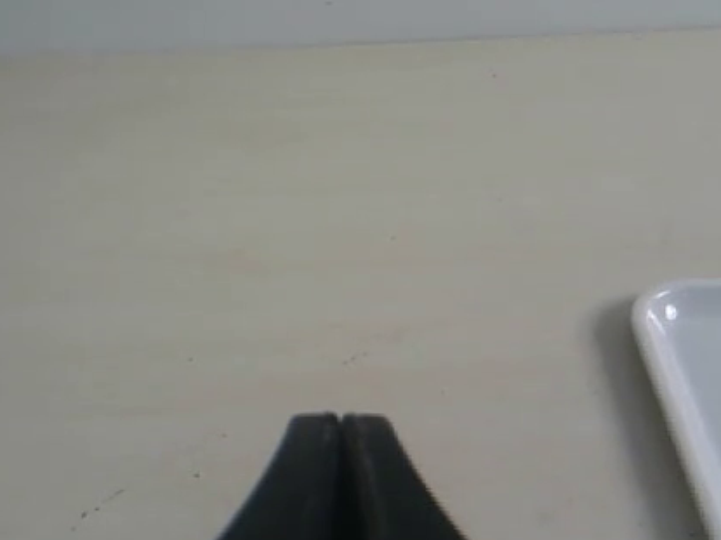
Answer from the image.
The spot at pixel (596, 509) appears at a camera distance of 315 millimetres.
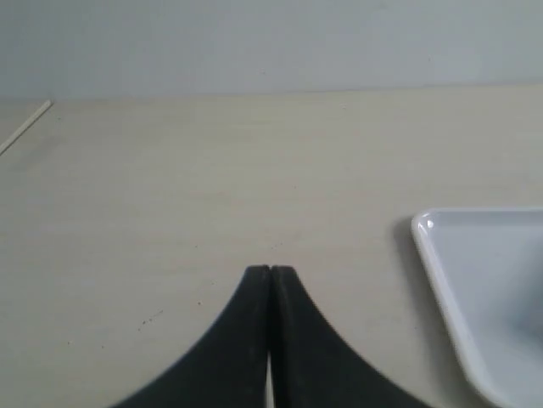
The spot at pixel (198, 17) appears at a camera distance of 592 millimetres.
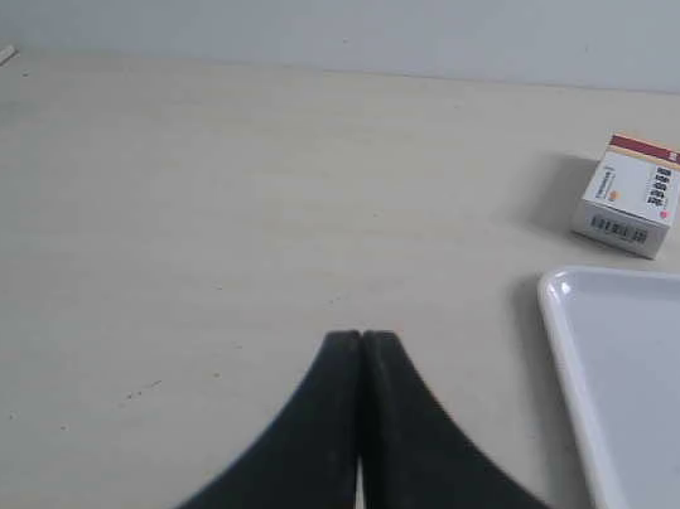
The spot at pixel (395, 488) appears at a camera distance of 70 millimetres.
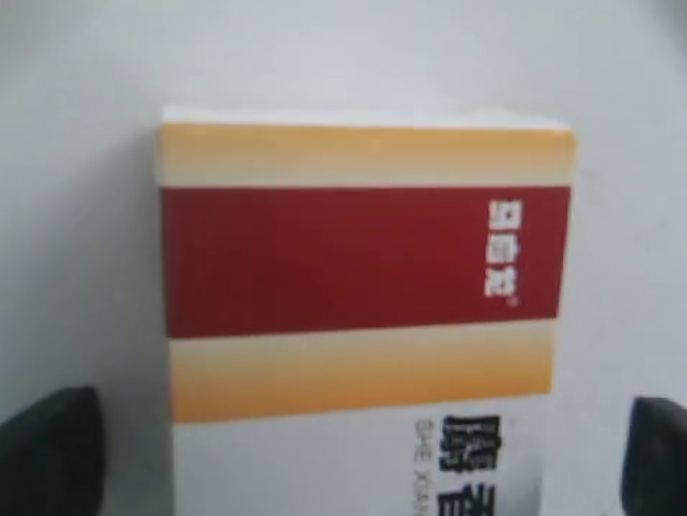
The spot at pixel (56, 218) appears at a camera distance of 122 millimetres.
